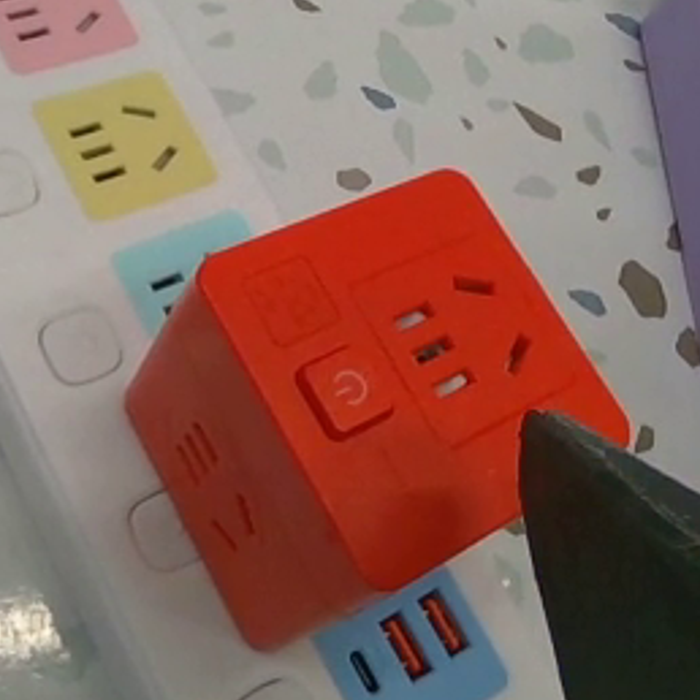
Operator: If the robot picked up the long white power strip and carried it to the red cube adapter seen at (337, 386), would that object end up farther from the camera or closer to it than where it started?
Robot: closer
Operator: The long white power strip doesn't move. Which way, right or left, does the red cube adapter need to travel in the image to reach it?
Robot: left
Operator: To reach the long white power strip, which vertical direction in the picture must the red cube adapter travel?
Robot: up
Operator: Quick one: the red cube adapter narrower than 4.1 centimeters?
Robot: No
